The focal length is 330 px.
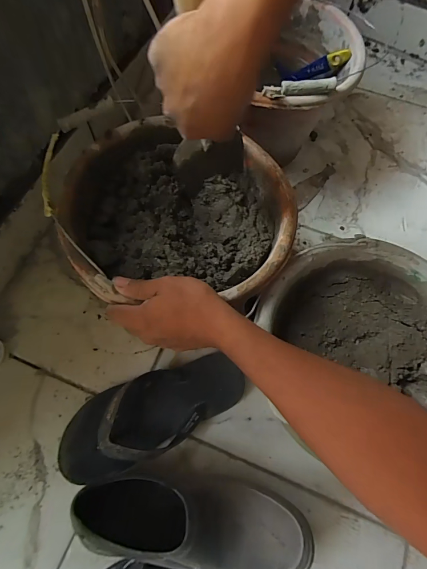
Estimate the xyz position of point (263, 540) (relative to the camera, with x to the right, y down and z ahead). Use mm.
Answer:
(55, 279, 363)

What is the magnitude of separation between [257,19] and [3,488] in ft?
1.931

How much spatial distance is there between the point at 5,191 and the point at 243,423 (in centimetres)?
48.3

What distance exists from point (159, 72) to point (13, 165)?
0.314 m

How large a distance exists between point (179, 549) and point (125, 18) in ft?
2.636

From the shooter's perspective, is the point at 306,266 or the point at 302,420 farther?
the point at 306,266

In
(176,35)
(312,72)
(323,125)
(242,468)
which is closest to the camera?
(176,35)

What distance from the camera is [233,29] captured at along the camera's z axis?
22.8 centimetres

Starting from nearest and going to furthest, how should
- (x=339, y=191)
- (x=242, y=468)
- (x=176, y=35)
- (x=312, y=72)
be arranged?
(x=176, y=35) → (x=242, y=468) → (x=312, y=72) → (x=339, y=191)

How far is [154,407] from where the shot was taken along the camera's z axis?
18.44 inches

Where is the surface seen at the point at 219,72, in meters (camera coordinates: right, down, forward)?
(0.005, -0.160, 0.250)

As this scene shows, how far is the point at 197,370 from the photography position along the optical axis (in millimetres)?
489

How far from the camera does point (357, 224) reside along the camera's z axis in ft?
2.011

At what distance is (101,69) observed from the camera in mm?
568

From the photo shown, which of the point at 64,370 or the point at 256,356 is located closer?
the point at 256,356

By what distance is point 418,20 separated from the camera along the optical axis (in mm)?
749

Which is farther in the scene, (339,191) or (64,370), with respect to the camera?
(339,191)

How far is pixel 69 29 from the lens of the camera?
47.9 cm

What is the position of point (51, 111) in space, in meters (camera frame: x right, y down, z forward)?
(-0.255, -0.272, 0.521)

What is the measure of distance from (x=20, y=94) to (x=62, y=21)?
119 mm

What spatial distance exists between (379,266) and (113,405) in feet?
1.285

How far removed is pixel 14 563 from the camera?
0.414 metres

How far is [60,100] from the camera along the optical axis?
53.3 centimetres
